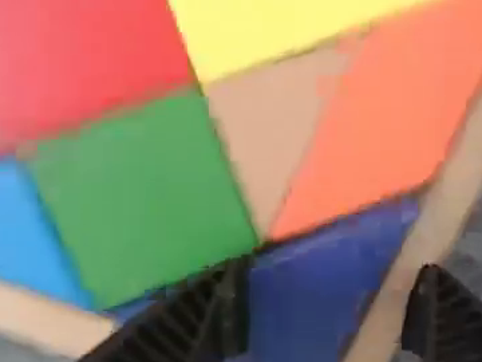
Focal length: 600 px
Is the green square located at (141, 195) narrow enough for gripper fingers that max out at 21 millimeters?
no
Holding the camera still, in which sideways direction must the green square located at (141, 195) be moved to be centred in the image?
right
